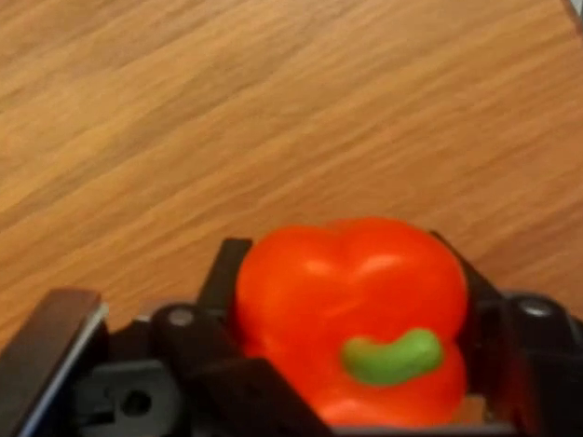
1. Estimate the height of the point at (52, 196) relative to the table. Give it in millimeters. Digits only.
0
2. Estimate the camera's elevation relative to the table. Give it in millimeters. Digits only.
278
